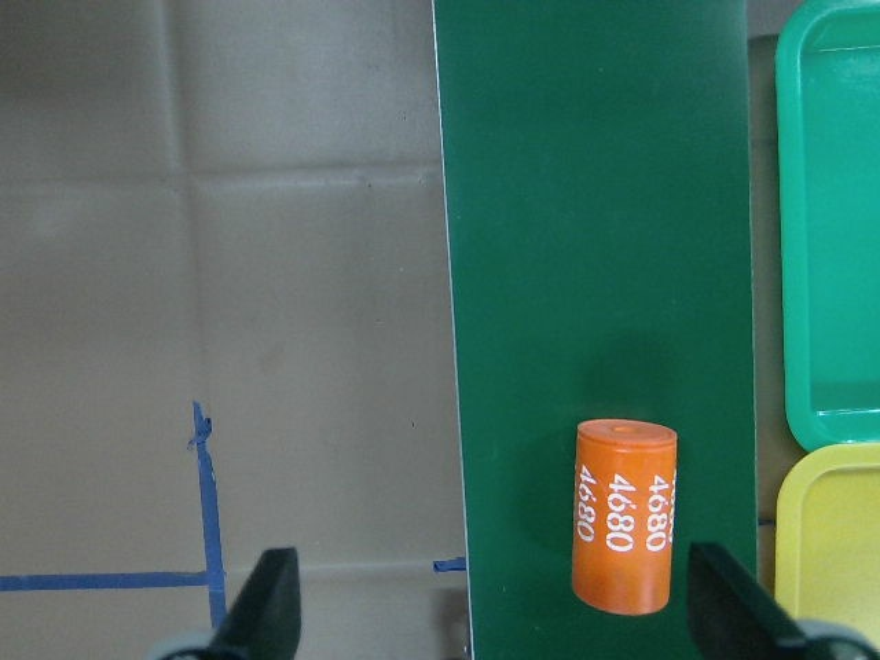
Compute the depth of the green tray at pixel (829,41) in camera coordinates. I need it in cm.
It's roughly 36.1 centimeters from the lens.
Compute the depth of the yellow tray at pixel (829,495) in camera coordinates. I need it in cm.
It's roughly 39.2 centimeters from the lens.
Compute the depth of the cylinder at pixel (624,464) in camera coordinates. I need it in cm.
It's roughly 27.3 centimeters from the lens.
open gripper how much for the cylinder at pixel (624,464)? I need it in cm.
Looks like 4.3 centimeters.
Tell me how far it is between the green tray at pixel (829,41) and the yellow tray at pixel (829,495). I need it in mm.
Estimated: 270 millimeters.
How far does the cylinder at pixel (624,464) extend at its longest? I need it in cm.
Approximately 8.7 centimeters.
